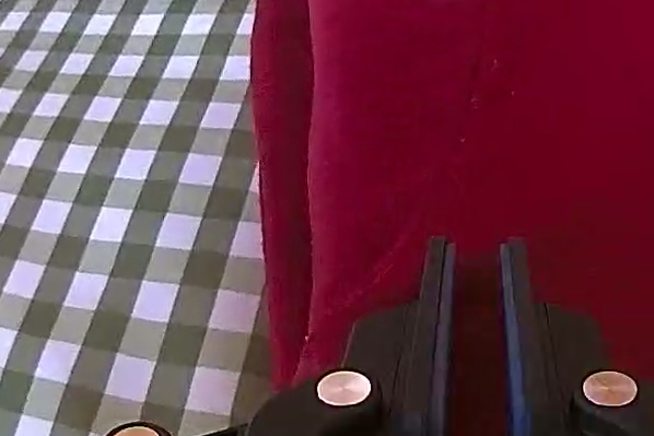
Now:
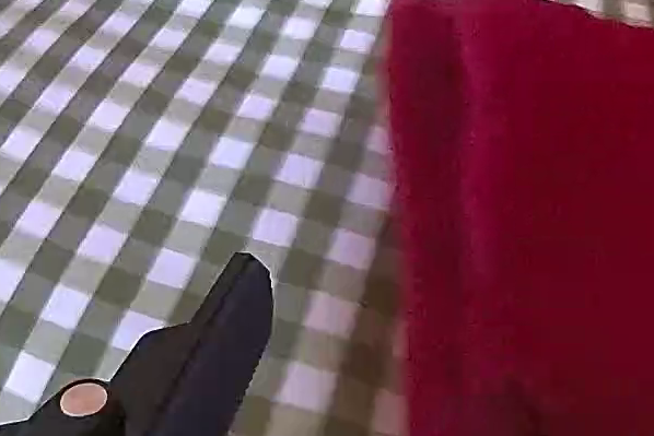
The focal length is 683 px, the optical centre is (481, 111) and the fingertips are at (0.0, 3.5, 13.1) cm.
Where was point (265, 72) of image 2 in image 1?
[167, 75]
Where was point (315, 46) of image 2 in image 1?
[215, 38]
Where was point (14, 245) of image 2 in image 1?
out of view
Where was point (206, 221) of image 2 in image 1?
[114, 237]
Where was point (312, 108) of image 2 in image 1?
[212, 102]
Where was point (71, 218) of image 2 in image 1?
out of view
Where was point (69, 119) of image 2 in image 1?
out of view
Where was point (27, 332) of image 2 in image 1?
out of view
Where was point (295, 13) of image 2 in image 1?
[195, 9]
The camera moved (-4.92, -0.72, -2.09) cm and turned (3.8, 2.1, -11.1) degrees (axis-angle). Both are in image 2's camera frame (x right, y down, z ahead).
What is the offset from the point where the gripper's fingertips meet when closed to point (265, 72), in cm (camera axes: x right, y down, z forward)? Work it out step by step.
In image 1: (167, 75)
Lens distortion: too large to triangulate
Depth by eye ~ 29.8 cm
Right of the camera ~ -9.8 cm
Down from the camera ~ -1.7 cm
Offset = (right, down, depth) - fingertips = (-9.8, -1.7, 29.8) - (0.0, 3.5, 13.1) = (-9.8, -5.2, 16.7) cm
Between the fingers? no
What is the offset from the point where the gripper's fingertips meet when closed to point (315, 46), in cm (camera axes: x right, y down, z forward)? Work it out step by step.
In image 1: (215, 38)
Lens distortion: too large to triangulate
Depth by eye ~ 31.8 cm
Right of the camera ~ -7.9 cm
Down from the camera ~ -3.1 cm
Offset = (right, down, depth) - fingertips = (-7.9, -3.1, 31.8) - (0.0, 3.5, 13.1) = (-7.9, -6.6, 18.7) cm
Between the fingers? no
